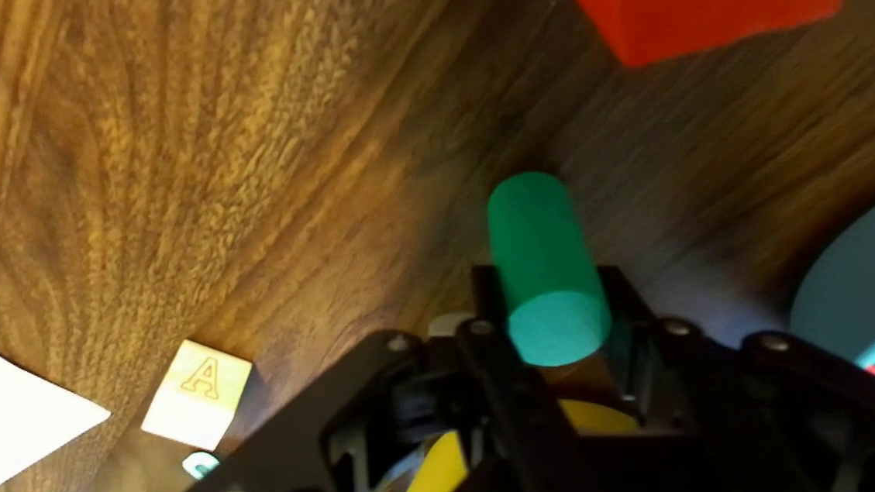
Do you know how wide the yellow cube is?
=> It's about 3.2 centimetres across.
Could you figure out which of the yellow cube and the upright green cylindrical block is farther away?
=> It's the yellow cube.
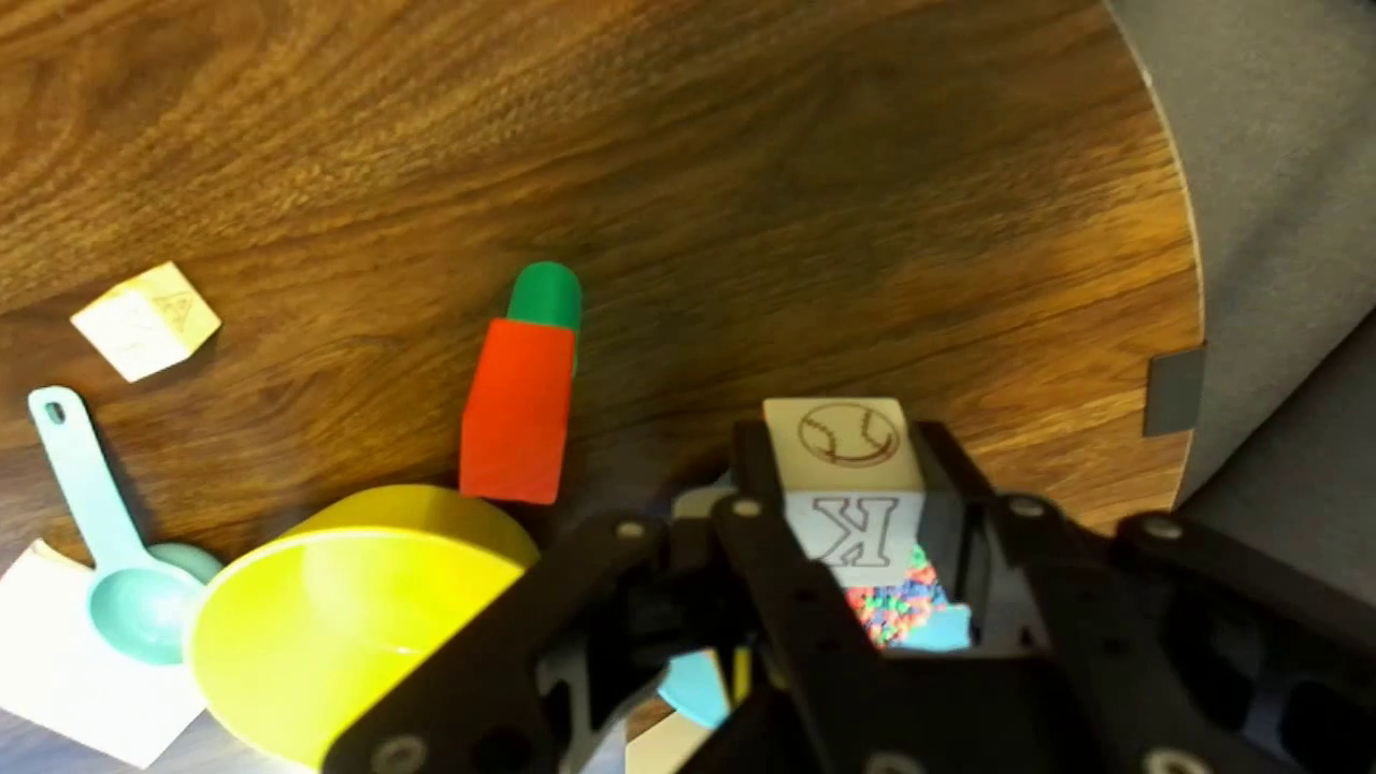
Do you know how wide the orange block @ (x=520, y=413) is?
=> It's about 3.0 centimetres across.
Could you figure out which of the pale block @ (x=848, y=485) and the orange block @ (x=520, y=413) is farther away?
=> It's the orange block.
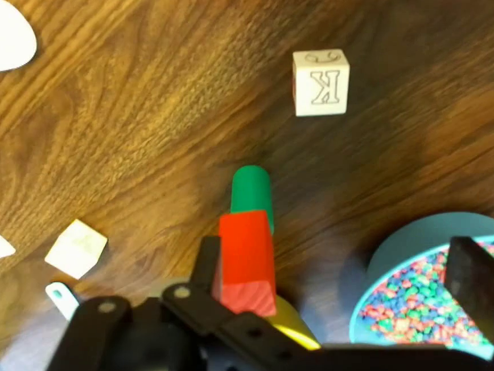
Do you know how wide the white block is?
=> It's about 3.2 centimetres across.
